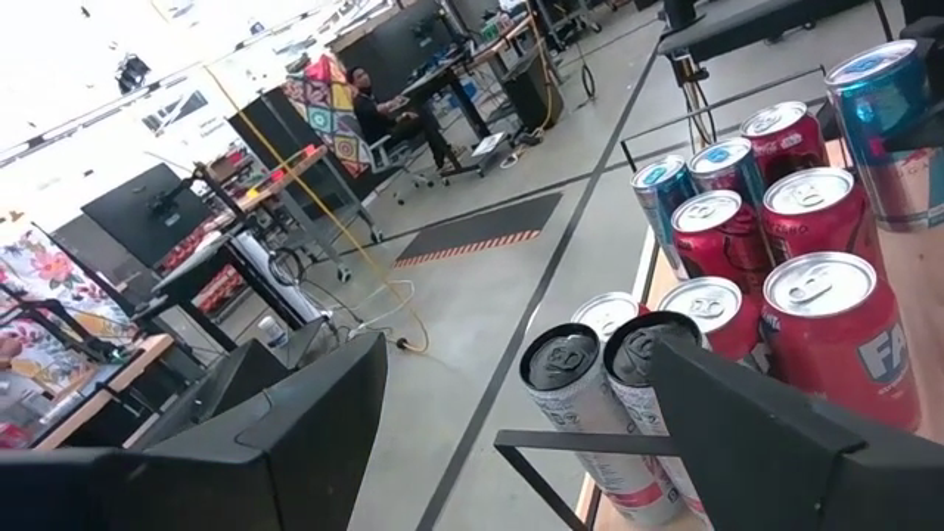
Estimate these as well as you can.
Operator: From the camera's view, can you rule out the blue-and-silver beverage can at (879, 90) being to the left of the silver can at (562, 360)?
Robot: yes
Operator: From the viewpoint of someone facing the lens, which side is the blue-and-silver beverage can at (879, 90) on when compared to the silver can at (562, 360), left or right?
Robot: left
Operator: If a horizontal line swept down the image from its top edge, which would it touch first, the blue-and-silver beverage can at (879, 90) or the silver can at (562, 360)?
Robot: the blue-and-silver beverage can
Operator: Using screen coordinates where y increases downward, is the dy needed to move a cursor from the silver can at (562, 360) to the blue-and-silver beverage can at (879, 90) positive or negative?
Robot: negative
